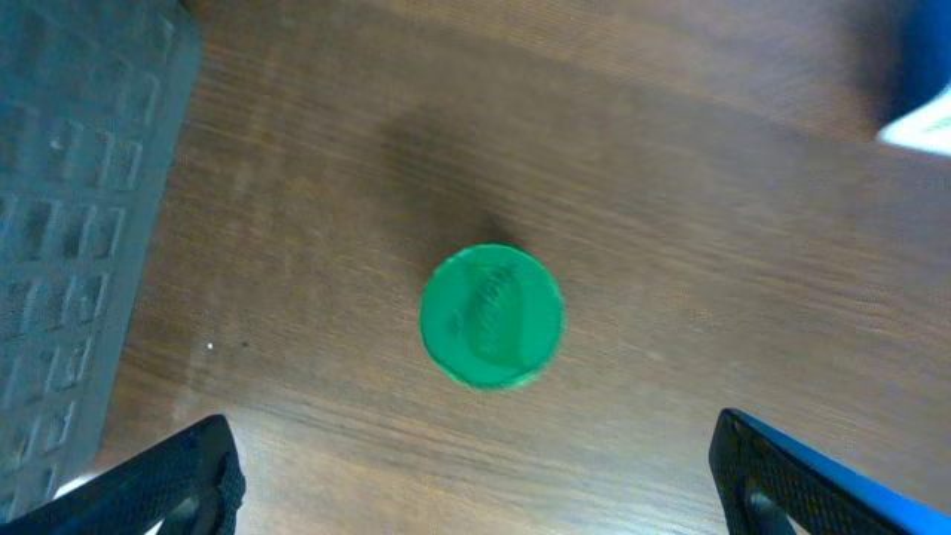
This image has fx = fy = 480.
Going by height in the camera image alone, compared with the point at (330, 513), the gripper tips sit higher.
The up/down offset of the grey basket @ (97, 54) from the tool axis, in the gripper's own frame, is 64 mm up.
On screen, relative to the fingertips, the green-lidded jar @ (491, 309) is higher.
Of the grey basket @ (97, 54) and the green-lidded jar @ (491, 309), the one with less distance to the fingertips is the green-lidded jar.
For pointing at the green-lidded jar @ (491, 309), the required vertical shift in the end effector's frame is down.
